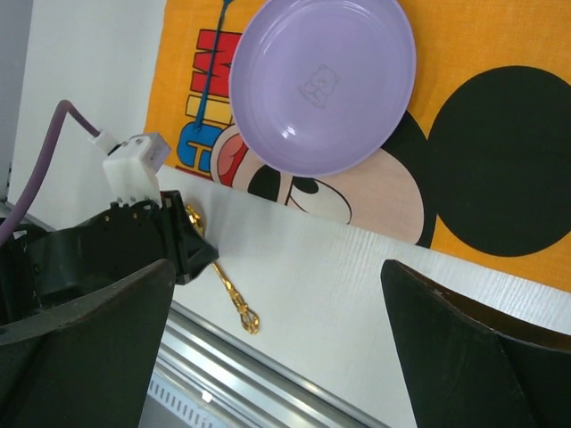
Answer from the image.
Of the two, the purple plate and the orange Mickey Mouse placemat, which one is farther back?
The purple plate.
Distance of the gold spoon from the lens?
435 millimetres.
